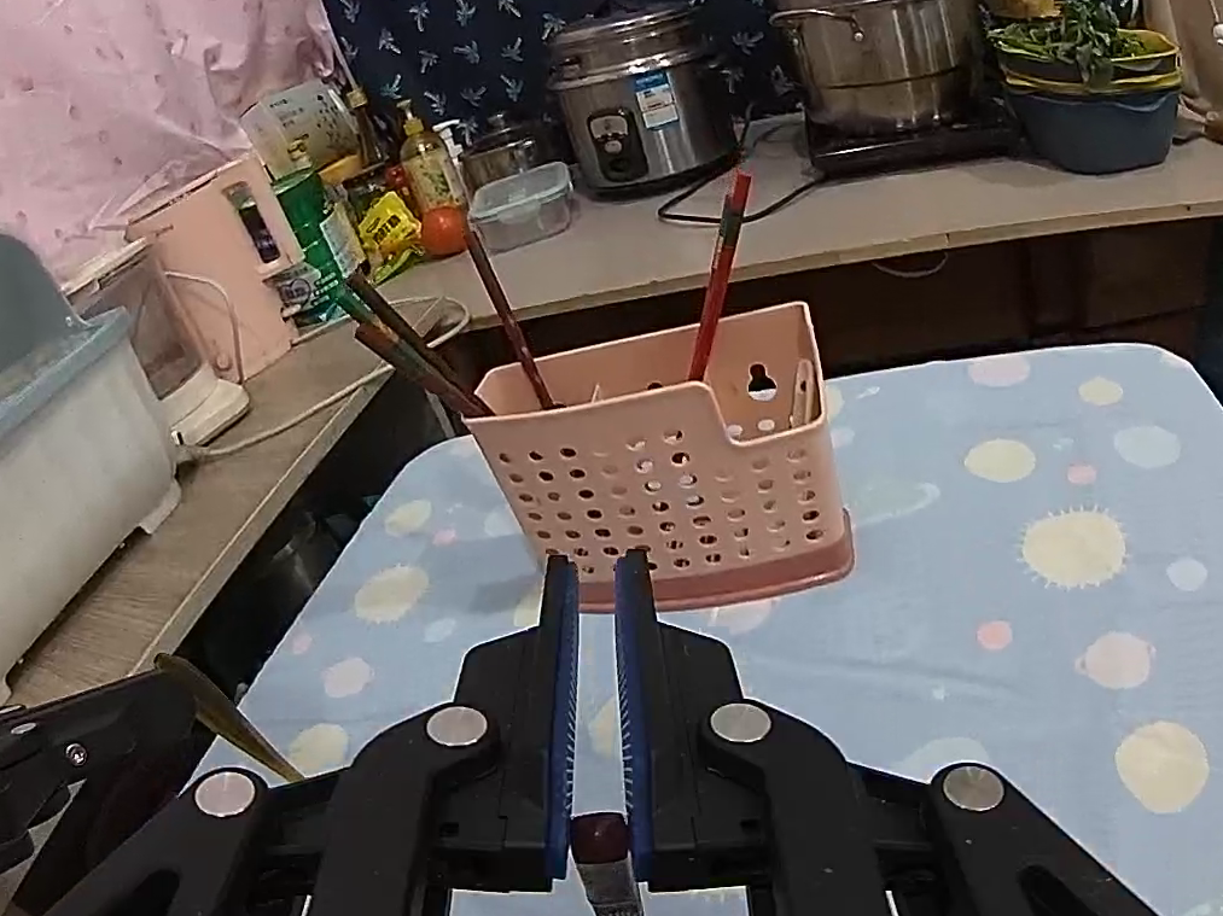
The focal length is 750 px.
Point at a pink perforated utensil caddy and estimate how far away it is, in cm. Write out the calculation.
Position in the image: (680, 478)
Edge pixels: (511, 508), (830, 438)
Size in pixels = sqrt((830 - 511)**2 + (508 - 438)**2) = 327 px
Actual size ~ 17.8 cm
Depth = focal length * actual size / size in pixels = 750 * 17.8 / 327 = 40.8 cm
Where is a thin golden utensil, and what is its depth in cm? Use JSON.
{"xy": [227, 719], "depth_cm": 16.9}
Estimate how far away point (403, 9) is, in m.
1.236
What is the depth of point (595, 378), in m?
0.428
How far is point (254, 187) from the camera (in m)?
0.799
